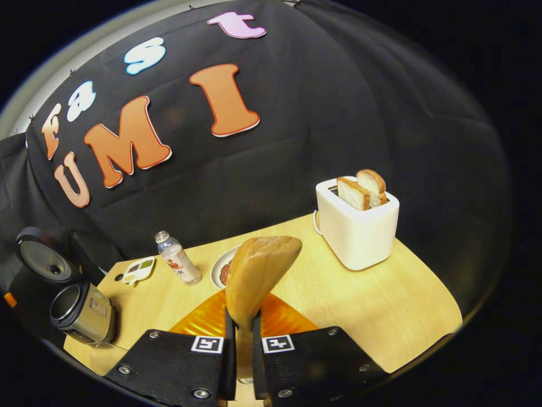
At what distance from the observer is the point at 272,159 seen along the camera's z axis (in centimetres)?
56.2

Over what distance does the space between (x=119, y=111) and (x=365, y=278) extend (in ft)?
2.98

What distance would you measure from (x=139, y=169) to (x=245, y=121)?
1.346ft

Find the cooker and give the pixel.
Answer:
(82,308)

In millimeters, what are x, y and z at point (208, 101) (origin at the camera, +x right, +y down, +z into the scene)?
(-176, -360, 455)

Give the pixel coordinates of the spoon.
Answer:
[257, 274]

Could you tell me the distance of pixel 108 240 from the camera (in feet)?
1.99

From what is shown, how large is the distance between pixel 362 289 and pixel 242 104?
2.036ft

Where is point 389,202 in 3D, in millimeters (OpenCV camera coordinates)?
(222, -4, 287)

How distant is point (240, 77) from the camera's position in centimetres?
43.3

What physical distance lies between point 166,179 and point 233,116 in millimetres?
323

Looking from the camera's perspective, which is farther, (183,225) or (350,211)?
(183,225)

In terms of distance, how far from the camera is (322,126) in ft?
1.75

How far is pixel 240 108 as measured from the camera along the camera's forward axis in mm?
482

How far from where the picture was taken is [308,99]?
492 millimetres

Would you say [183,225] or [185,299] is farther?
[183,225]

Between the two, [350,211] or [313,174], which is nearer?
[350,211]

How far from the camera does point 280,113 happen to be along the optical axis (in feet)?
1.65

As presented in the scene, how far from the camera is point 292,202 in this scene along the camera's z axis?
0.63 metres
